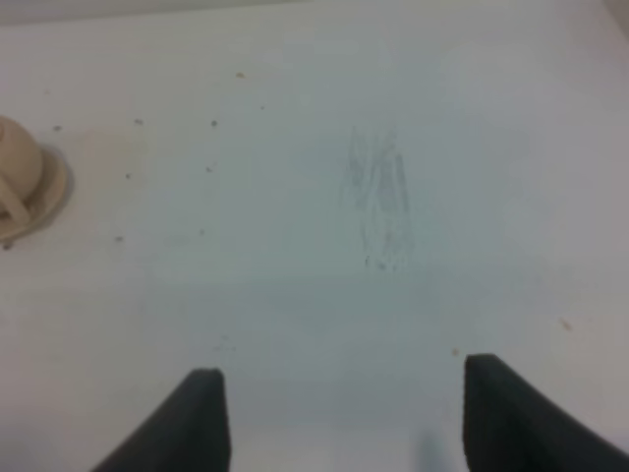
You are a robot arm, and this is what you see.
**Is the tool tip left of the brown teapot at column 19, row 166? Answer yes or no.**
No.

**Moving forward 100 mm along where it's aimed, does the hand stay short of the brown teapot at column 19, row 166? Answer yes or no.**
Yes.

